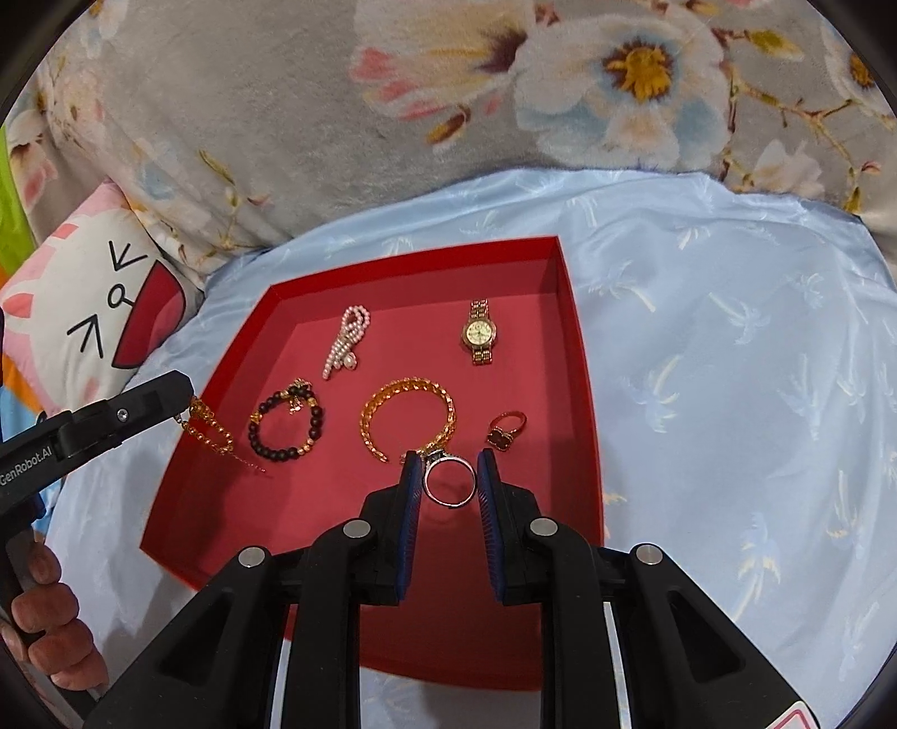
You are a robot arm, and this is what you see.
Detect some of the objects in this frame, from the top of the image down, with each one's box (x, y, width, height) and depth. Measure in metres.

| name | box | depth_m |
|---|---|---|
| red box | [141, 238, 462, 452] | 0.127 |
| gold wristwatch | [462, 299, 35, 66] | 0.221 |
| pearl bracelet | [322, 306, 49, 74] | 0.261 |
| gold bangle | [359, 377, 97, 86] | 0.220 |
| black bead bracelet | [248, 380, 75, 82] | 0.234 |

